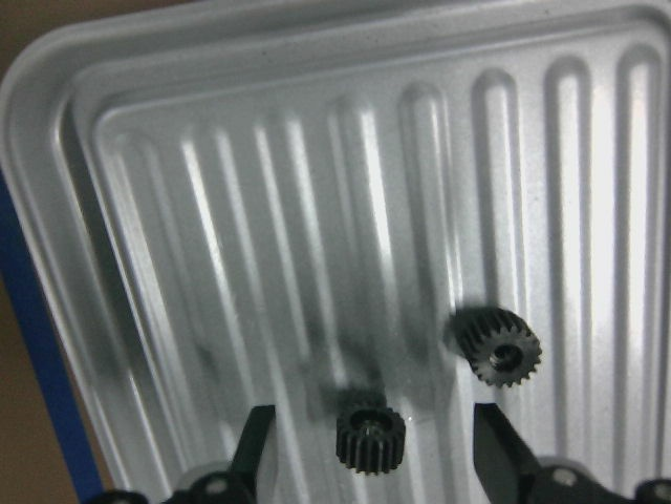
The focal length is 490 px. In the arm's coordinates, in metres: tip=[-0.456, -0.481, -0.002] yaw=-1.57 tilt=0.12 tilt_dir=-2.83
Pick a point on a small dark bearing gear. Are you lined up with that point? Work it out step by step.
Small dark bearing gear: pixel (371, 431)
Where the gripper would land: (373, 427)
Error right in the picture ≈ -0.001 m
Error up in the picture ≈ 0.005 m
Picture right, in the arm's axes = (cos(yaw), sin(yaw)) = (cos(-1.57), sin(-1.57)) = (0.001, -1.000)
Picture up, in the arm's axes = (-sin(yaw), cos(yaw)) = (1.000, 0.001)
Move = error right * picture right + error up * picture up = -0.001 * (0.001, -1.000) + 0.005 * (1.000, 0.001) = (0.005, 0.001) m
New position = tip + move = (-0.456, -0.481) + (0.005, 0.001) = (-0.451, -0.480) m
Distance to move = sqrt(0.005^2 + 0.001^2) = 0.005 m
Lined up (within 0.02 m)? 0.005 < 0.02, so yes
